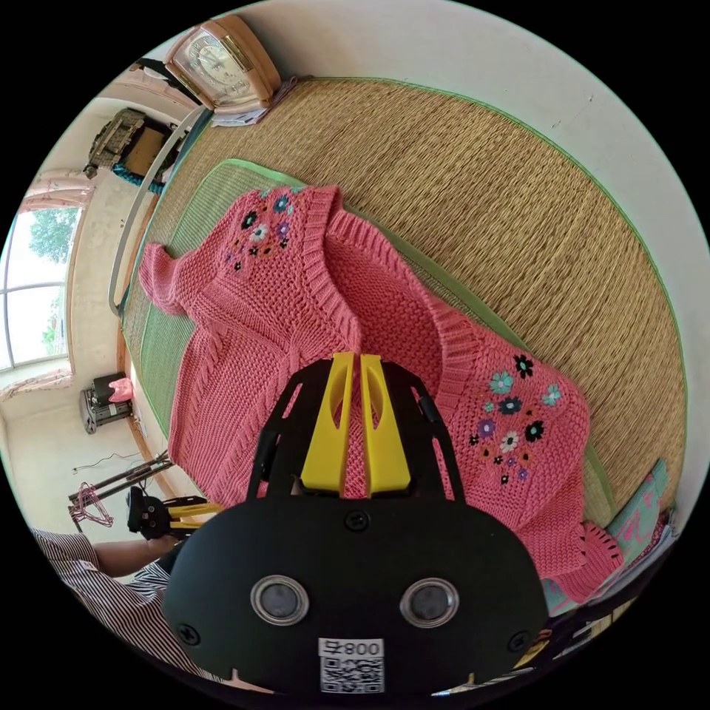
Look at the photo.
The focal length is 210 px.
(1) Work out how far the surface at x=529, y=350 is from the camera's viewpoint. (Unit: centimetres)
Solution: approx. 15.4 centimeters
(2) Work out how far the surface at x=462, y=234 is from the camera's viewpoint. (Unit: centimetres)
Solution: approx. 16.0 centimeters
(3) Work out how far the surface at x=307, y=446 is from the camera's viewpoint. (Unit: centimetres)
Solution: approx. 6.9 centimeters
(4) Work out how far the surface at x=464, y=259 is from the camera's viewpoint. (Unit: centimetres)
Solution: approx. 16.4 centimeters
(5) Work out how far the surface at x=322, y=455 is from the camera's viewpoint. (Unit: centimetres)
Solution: approx. 6.7 centimeters
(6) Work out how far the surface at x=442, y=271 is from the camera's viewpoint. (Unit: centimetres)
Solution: approx. 17.3 centimeters
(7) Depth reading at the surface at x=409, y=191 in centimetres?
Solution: approx. 16.7 centimeters
